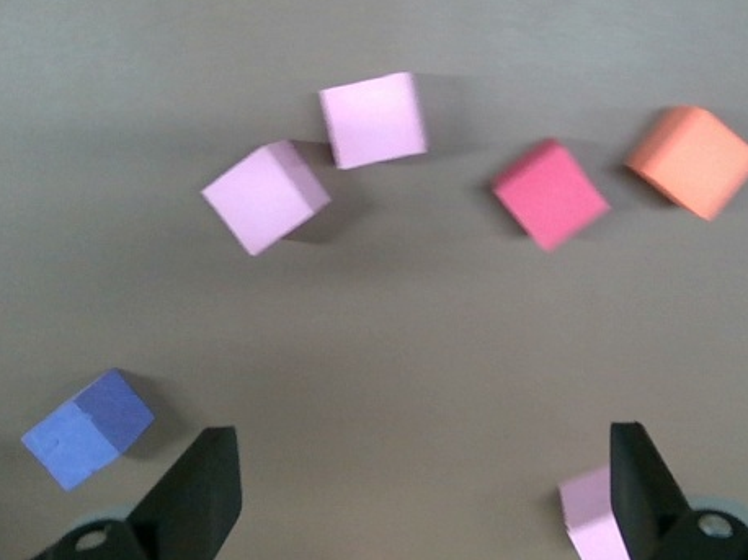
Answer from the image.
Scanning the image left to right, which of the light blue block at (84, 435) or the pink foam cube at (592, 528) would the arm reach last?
the pink foam cube

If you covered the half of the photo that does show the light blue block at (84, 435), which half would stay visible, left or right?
right

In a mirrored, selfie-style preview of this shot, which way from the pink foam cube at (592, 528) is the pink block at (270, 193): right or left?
right

